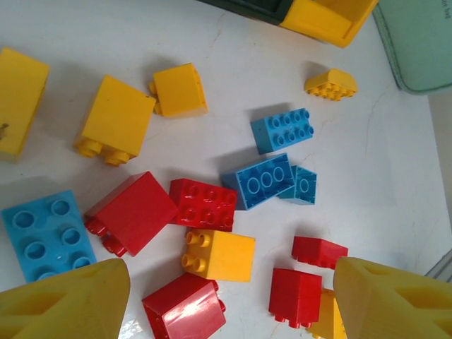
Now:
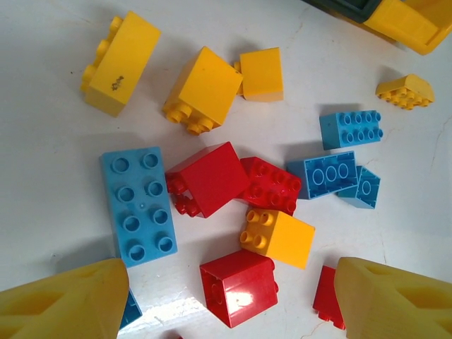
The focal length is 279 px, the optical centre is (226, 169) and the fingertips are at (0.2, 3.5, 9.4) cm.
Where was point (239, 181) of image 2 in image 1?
[165, 211]
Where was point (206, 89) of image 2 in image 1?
[114, 120]
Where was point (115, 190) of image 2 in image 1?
[22, 249]
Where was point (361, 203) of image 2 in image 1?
[301, 201]
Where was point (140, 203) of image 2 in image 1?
[56, 255]
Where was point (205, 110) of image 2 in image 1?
[117, 144]
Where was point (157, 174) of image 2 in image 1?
[71, 219]
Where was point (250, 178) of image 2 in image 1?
[179, 203]
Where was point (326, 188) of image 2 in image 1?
[264, 193]
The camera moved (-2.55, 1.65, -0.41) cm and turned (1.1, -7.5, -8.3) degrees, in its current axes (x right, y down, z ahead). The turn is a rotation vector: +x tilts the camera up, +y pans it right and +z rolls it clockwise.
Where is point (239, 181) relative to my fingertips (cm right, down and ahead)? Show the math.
Same point in image 1: (165, 211)
Lens distortion: small
Without the rotation = (165, 211) rotated by (-1.1, 7.5, 8.3) degrees = (197, 209)
Parallax in x = 197 - 239 = -42 px
Pixels from centre = 197 - 226 = -29 px
Depth = (focal length * move right - pixels from centre * move ahead) / parallax = (279 * (-2.55) - (-29) * (-0.41)) / (-42) = (-711.45 - 11.89) / (-42) = -723.34 / (-42) = 17.2 cm
Right of the camera = (x - centre x) * depth / focal length = (239 - 226) * 17.2 / 279 = 0.8 cm
Down from the camera = (y - centre y) * depth / focal length = (181 - 169) * 17.2 / 279 = 0.7 cm
Offset = (right, down, depth) - fingertips = (0.8, 0.7, 17.2) - (0.2, 3.5, 9.4) = (0.6, -2.8, 7.8) cm
Would the fingertips close on that exact spot? no
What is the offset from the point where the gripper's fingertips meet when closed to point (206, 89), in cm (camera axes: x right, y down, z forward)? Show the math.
Same point in image 1: (114, 120)
Lens distortion: small
Without the rotation = (114, 120) rotated by (-1.1, 7.5, 8.3) degrees = (162, 115)
Parallax in x = 162 - 206 = -44 px
Pixels from centre = 162 - 226 = -64 px
Depth = (focal length * move right - pixels from centre * move ahead) / parallax = (279 * (-2.55) - (-64) * (-0.41)) / (-44) = (-711.45 - 26.24) / (-44) = -737.69 / (-44) = 16.8 cm
Right of the camera = (x - centre x) * depth / focal length = (206 - 226) * 16.8 / 279 = -1.2 cm
Down from the camera = (y - centre y) * depth / focal length = (89 - 169) * 16.8 / 279 = -4.8 cm
Offset = (right, down, depth) - fingertips = (-1.2, -4.8, 16.8) - (0.2, 3.5, 9.4) = (-1.4, -8.3, 7.4) cm
Would the fingertips close on that exact spot? no
